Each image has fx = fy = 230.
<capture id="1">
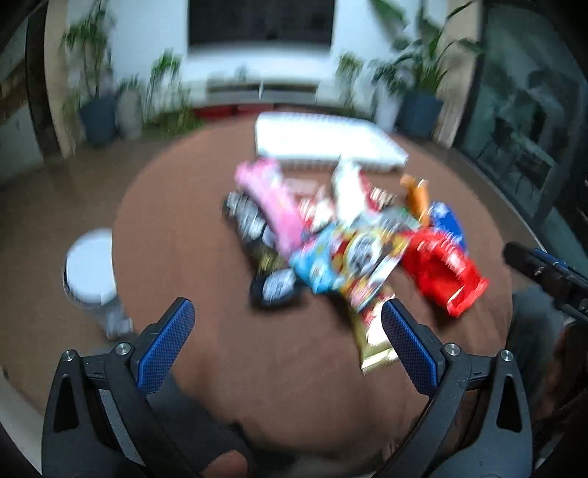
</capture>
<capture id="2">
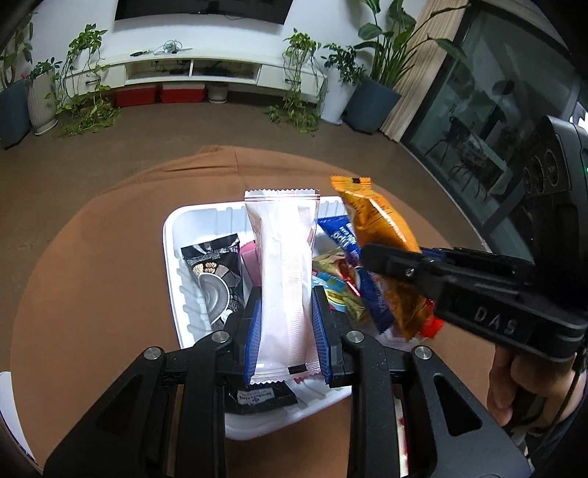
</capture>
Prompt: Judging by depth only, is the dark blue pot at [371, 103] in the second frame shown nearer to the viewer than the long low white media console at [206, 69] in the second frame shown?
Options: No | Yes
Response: No

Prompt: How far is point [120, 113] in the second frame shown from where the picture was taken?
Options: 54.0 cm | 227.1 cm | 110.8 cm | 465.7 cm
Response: 110.8 cm

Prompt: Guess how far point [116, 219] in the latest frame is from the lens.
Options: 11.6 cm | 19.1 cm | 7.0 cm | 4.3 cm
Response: 19.1 cm

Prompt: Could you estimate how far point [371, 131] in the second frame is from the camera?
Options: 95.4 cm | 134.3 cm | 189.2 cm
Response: 189.2 cm

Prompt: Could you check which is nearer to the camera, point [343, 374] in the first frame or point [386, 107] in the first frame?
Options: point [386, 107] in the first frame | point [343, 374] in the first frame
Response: point [343, 374] in the first frame

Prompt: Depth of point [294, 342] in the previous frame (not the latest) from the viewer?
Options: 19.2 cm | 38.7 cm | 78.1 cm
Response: 19.2 cm

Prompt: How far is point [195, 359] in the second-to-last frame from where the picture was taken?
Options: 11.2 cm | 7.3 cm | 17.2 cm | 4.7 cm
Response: 17.2 cm

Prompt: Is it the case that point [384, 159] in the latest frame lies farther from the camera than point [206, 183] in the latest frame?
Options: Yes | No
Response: Yes

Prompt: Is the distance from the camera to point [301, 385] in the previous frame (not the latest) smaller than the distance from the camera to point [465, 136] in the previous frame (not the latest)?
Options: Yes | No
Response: Yes

